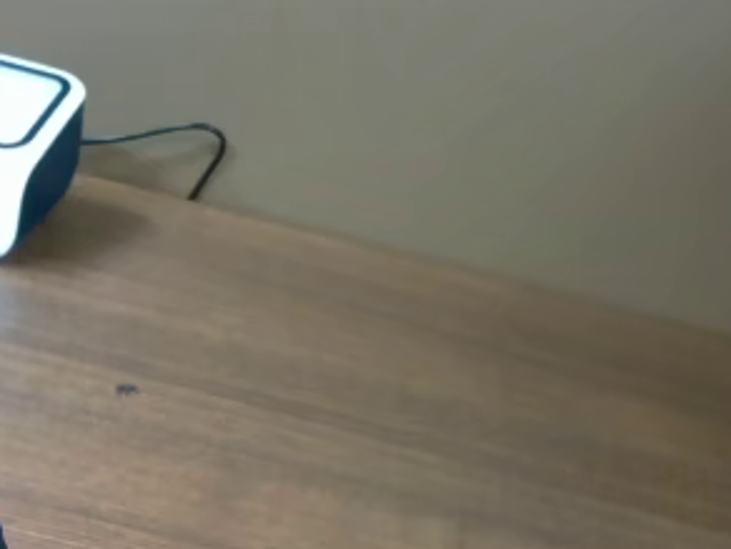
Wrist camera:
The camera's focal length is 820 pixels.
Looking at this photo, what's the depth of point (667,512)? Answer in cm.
42.1 centimetres
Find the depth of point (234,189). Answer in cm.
62.9 centimetres
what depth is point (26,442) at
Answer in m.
0.361 metres
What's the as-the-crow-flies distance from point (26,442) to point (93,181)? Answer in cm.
29.6 centimetres
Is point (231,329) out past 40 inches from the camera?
no
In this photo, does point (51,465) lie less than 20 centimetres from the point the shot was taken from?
no
